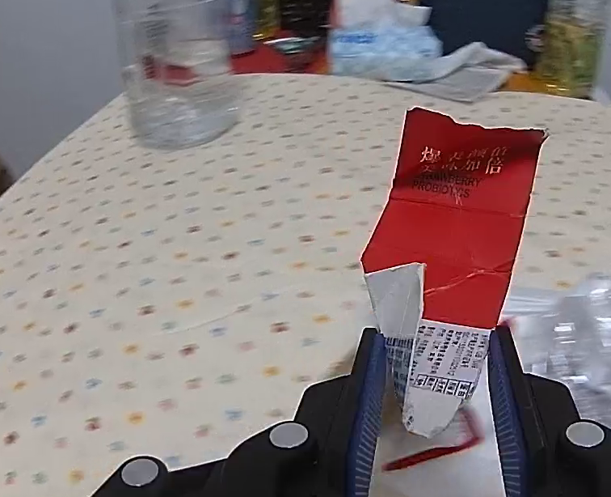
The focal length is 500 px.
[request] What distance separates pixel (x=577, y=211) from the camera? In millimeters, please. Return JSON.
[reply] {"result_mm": 365}
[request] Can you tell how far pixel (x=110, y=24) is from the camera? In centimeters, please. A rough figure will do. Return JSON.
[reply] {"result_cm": 111}
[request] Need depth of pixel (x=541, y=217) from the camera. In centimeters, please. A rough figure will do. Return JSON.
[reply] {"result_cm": 36}
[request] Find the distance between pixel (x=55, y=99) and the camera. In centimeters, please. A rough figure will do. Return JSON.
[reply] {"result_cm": 129}
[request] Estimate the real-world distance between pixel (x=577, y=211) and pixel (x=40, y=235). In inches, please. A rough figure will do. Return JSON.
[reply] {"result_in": 18}
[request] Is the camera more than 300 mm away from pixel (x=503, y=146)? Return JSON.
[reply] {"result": false}
